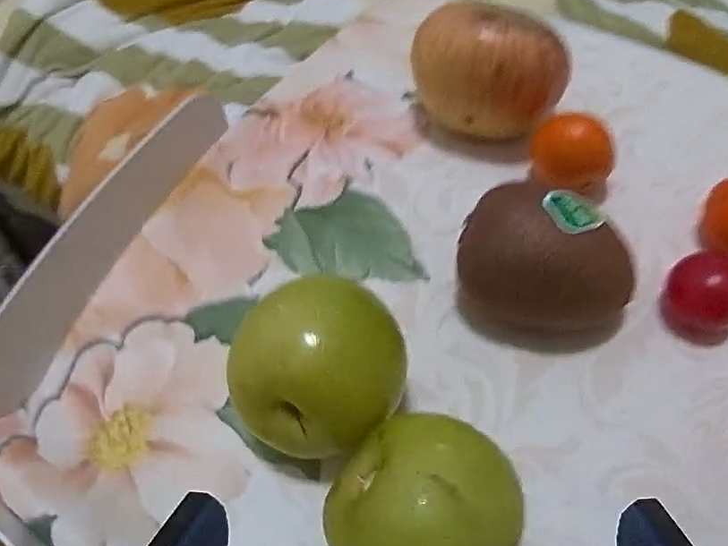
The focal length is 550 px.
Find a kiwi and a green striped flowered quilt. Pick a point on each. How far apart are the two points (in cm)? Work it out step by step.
Kiwi: at (545, 263), depth ≈ 17.0 cm
Green striped flowered quilt: at (212, 0), depth ≈ 69.8 cm
Offset across the image ≈ 64.9 cm
Depth offset = 69.8 - 17.0 = 52.8 cm
Straight-line distance = sqrt(offset across the image^2 + depth offset^2) = sqrt(64.9^2 + 52.8^2) = 83.7 cm
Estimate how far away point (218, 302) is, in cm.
20.6
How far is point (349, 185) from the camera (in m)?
0.235
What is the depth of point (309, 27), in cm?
62.9
